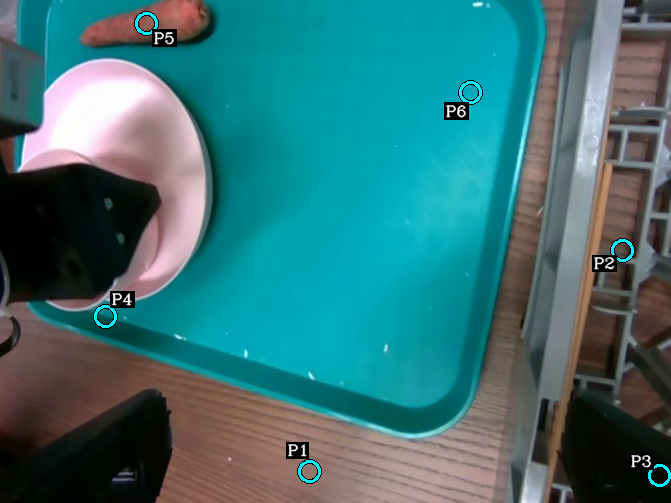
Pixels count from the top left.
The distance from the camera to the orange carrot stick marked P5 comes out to three hundred thirty millimetres.
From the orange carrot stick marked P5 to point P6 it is two hundred thirty-four millimetres.
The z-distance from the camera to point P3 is sixty-two millimetres.
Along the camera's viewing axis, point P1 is three hundred fifty-one millimetres out.
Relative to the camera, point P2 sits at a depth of two hundred fifty millimetres.
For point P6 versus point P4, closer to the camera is point P6.
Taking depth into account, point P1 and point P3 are three hundred twenty-six millimetres apart.
